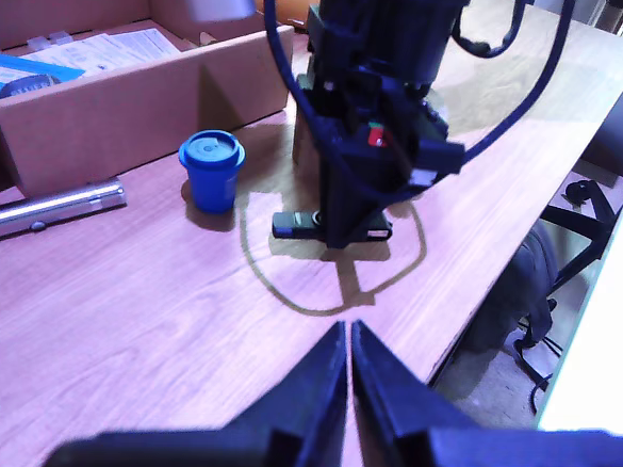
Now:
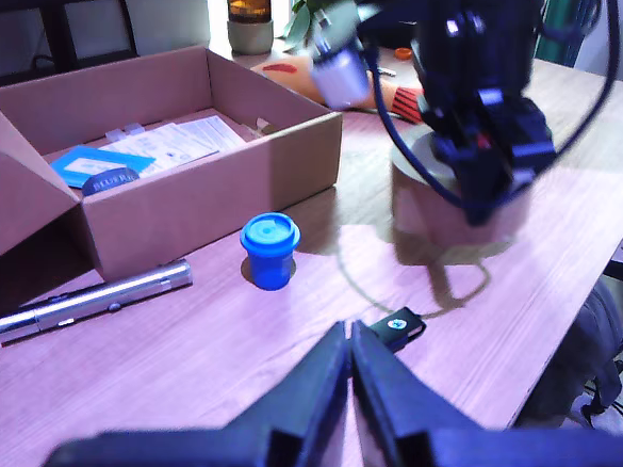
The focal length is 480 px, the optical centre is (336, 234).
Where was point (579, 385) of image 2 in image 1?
[514, 321]
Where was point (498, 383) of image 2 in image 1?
[442, 307]
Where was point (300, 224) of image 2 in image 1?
[246, 145]
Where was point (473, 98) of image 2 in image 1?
moved
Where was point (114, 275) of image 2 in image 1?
[36, 192]
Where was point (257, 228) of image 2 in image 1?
[197, 145]
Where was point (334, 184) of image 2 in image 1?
[284, 109]
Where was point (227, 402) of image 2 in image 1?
[164, 324]
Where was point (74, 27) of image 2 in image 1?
out of view
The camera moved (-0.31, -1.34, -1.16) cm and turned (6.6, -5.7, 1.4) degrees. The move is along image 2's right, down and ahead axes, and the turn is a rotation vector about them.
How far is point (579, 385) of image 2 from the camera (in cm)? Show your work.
Same point in image 1: (514, 321)
Lens distortion: small
With the camera's turn undone = (514, 321) rotated by (-6.6, 5.7, -1.4) degrees = (580, 380)
Disparity in y = 380 − 385 = -5 px, too small to triangulate
Depth ≈ 104.4 cm
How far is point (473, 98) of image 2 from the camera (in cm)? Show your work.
Same point in image 1: it moved, so can't triangulate
Depth ≈ 25.3 cm
